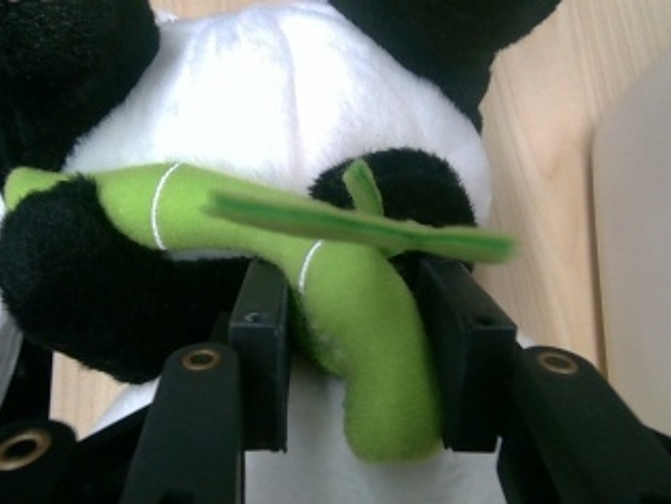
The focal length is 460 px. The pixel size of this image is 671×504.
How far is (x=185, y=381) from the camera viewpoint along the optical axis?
0.210 ft

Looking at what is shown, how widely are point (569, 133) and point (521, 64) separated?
0.144 ft

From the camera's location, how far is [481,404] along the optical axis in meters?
0.077

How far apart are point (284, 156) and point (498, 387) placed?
0.065 metres

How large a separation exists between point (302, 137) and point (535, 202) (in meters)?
0.151

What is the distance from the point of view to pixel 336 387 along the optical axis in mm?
93

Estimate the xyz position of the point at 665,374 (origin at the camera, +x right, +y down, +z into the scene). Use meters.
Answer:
(0.140, 0.052, 0.203)

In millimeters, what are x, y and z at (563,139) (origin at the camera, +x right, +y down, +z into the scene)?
(110, -55, 229)

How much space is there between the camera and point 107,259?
0.304 feet

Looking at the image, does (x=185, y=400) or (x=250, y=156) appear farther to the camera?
(x=250, y=156)

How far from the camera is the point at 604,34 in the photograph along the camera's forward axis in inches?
9.63

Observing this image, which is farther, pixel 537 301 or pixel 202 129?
pixel 537 301

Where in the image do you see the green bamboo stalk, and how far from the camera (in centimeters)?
(135, 204), 11.1 centimeters

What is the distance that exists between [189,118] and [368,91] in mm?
49

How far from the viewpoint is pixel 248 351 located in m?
0.074

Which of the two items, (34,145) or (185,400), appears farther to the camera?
(34,145)

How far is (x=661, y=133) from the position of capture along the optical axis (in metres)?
0.174

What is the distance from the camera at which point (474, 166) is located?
0.438ft
